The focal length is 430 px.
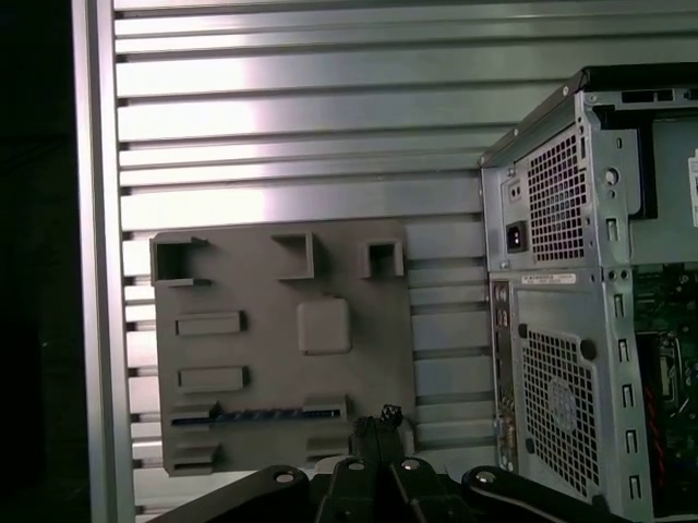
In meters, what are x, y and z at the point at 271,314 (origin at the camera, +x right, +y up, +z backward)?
(-0.067, -0.041, -0.369)

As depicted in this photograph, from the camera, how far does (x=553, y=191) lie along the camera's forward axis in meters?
0.280

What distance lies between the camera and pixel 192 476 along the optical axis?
36.8 cm

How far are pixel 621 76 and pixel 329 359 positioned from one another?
10.99 inches

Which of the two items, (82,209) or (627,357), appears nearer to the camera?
(627,357)

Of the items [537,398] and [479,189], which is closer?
[537,398]

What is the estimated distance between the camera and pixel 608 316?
8.24 inches

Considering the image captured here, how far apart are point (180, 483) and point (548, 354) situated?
316 mm

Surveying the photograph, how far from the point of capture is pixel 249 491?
9.9cm

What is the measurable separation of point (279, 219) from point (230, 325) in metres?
0.100

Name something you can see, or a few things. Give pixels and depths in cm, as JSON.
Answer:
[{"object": "open black computer case", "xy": [556, 361], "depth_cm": 26.0}, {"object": "grey moulded fixture tray", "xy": [256, 278], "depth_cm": 37.0}, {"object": "slatted aluminium bench", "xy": [274, 109], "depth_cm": 38.2}]

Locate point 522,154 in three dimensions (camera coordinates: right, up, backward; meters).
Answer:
(0.130, 0.084, -0.322)

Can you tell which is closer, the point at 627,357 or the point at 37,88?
the point at 627,357

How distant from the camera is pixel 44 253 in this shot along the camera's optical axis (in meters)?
1.160

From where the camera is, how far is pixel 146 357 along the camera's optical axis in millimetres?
372

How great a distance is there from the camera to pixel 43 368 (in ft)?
3.782

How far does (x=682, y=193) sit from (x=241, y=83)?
338 millimetres

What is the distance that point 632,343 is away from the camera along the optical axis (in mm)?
211
